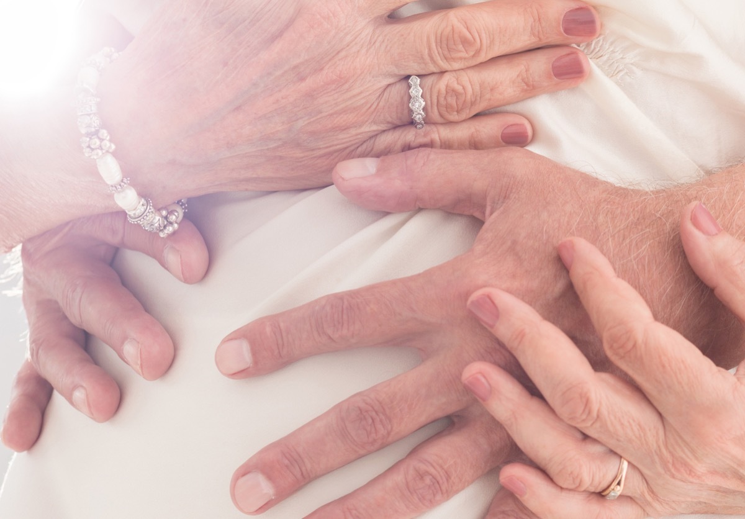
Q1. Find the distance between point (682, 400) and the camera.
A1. 9.9 inches

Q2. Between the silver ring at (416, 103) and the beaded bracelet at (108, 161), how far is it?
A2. 4.4 inches

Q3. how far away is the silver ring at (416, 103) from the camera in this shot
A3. 12.1 inches

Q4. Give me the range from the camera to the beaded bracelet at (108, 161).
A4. 12.4 inches

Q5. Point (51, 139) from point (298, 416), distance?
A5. 5.2 inches

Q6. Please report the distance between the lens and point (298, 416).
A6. 11.9 inches

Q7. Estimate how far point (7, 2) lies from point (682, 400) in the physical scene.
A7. 11.8 inches

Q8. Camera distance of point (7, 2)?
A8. 14.3 inches

